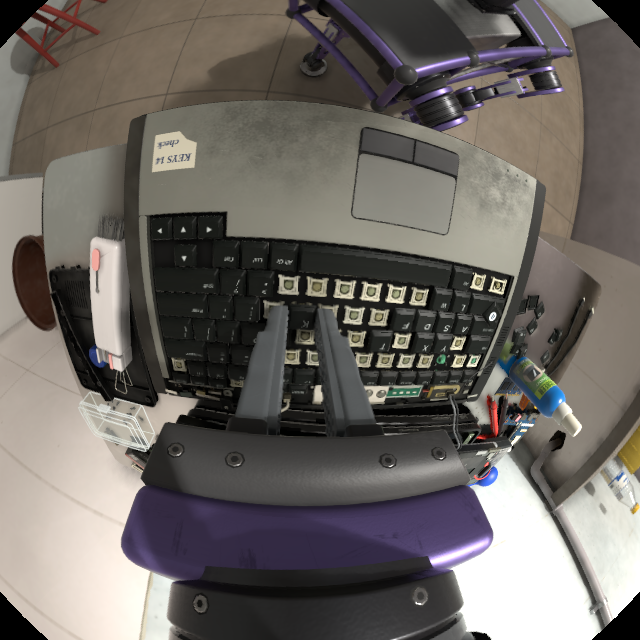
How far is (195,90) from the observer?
0.557 meters

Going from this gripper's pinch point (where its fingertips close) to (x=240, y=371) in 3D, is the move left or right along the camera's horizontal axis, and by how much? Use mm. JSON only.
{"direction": "left", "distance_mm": 50}

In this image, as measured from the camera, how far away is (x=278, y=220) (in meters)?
0.146

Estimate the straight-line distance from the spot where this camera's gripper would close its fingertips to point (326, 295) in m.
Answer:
0.023

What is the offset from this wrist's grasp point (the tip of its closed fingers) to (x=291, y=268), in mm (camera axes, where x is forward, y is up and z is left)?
(-10, 32, 6)

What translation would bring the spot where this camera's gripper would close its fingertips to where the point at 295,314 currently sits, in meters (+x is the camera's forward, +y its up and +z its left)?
(-0.005, 0.003, 0.004)

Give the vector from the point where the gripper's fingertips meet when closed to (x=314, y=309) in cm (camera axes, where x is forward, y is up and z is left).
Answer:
(-0.4, 0.6, -0.9)

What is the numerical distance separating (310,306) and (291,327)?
0.063ft

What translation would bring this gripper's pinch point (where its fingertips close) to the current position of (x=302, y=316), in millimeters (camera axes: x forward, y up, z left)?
(-4, 1, -1)

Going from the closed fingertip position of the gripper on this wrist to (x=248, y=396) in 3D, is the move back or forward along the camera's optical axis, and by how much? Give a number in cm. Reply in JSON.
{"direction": "back", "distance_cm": 8.4}

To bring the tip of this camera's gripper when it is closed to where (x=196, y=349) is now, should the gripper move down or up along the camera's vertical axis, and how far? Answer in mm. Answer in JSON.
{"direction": "down", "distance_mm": 24}

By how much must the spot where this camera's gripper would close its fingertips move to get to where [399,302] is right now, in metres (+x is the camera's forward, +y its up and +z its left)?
(0.009, 0.012, -0.070)

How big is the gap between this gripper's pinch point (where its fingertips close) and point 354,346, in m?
0.053

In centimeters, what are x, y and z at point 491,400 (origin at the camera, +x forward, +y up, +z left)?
(27.6, -10.9, -23.2)

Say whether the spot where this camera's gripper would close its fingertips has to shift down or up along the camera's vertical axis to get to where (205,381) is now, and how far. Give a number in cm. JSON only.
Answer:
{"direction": "down", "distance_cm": 5.3}

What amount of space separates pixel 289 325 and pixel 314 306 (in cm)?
2.1

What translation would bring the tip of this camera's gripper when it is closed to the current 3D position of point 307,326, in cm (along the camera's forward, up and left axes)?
(0.0, -0.5, -0.4)

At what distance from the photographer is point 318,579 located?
2.3 centimetres

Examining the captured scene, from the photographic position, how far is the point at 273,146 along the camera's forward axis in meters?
0.125

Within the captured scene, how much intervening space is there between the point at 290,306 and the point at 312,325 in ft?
0.064
